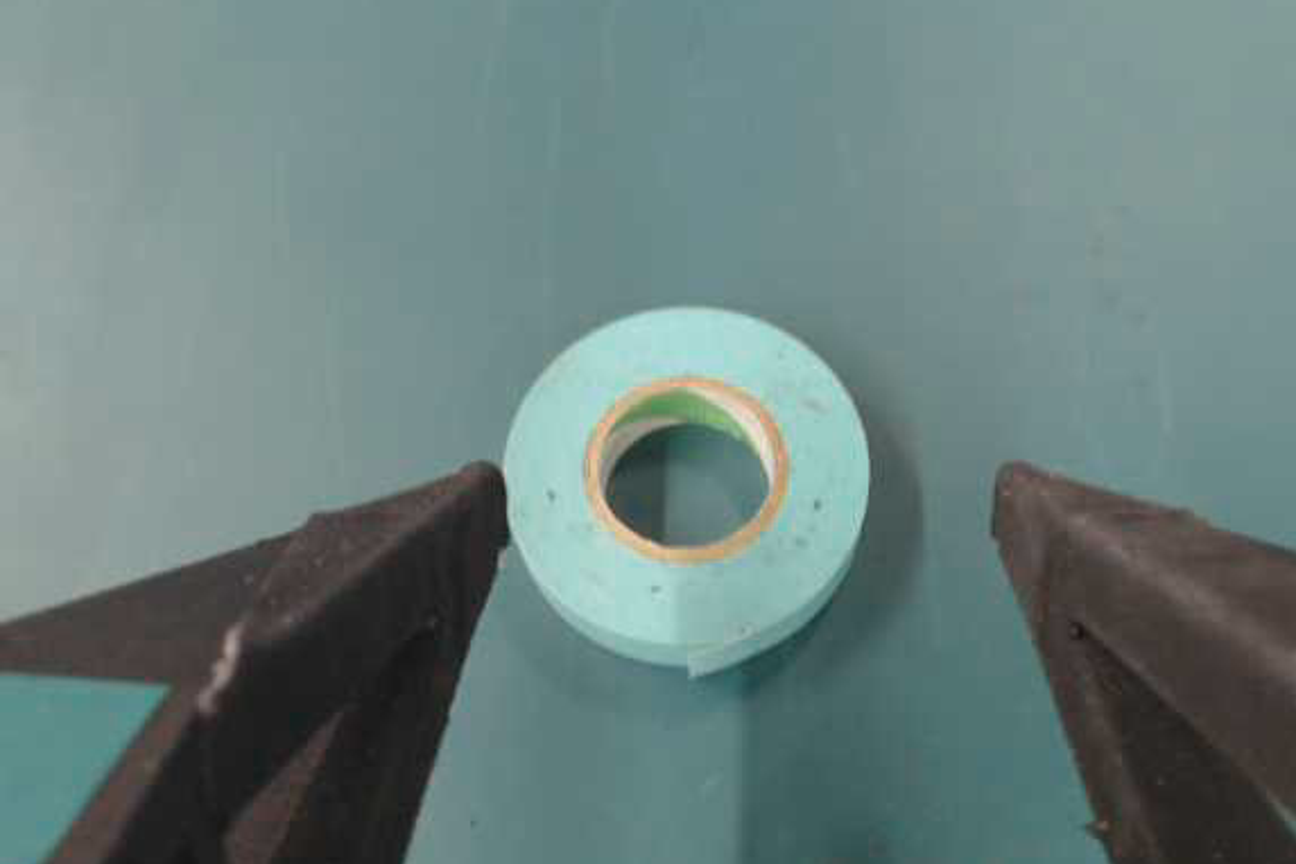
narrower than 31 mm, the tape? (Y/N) N.
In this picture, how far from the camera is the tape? 205 mm.
